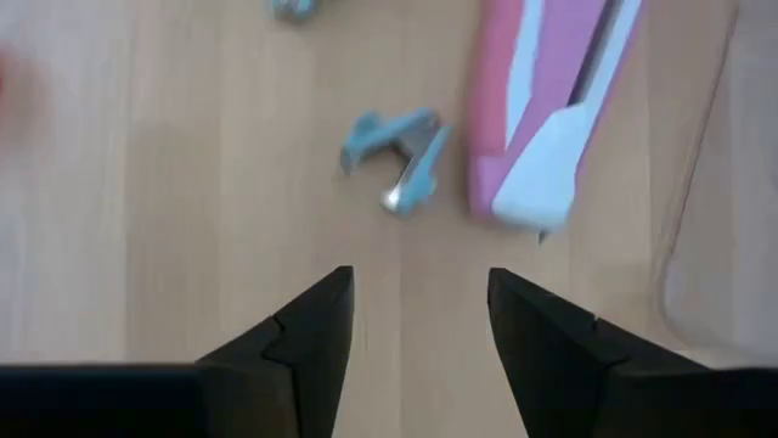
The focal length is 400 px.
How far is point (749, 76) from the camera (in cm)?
22.4
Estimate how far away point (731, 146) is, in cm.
22.2
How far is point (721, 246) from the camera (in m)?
0.221
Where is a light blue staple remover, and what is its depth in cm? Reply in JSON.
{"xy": [415, 135], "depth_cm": 20.1}
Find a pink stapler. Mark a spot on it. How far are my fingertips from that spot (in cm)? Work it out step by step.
Where the fingertips would meet: at (425, 284), depth: about 10.9 cm
Pink stapler: at (554, 41), depth: about 18.3 cm
Forward = object depth - fingertip depth = 18.3 - 10.9 = 7.4 cm
Right of the fingertips: about 6.8 cm
Down from the fingertips: about -10.0 cm
Straight-line distance = sqrt(forward^2 + right^2 + down^2) = sqrt(7.4^2 + 6.8^2 + (-10.0)^2) = 14.2 cm
